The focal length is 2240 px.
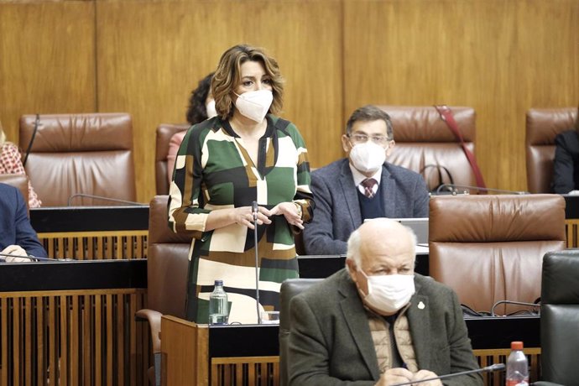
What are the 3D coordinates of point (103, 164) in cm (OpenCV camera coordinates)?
(-105, -16, 1267)

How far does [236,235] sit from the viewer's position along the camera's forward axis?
691 cm

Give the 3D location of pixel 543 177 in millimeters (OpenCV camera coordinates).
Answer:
(1473, -90, 13000)

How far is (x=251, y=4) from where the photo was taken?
591 inches

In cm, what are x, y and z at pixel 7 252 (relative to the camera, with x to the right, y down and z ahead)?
(-105, 22, 834)

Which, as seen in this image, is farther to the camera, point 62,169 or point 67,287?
point 62,169

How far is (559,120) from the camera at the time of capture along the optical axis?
13.1 metres

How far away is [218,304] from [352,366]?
136cm

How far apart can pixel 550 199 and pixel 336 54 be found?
7.07 metres

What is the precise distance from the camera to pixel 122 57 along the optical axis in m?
15.0

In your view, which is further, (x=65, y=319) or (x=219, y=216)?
(x=65, y=319)

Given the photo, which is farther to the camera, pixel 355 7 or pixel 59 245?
pixel 355 7

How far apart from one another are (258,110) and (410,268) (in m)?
1.52

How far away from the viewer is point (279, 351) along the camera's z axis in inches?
257

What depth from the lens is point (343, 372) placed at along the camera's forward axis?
18.0 ft

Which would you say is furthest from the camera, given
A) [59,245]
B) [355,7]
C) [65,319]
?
[355,7]

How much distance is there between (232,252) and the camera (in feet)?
22.7

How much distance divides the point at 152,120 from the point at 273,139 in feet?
26.8

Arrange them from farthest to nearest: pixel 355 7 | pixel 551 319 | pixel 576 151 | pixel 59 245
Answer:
pixel 355 7 > pixel 576 151 > pixel 59 245 > pixel 551 319

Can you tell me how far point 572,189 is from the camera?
12.5 m

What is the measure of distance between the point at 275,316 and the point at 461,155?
6.00 m

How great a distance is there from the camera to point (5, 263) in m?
7.96

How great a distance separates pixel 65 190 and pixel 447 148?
7.16 ft
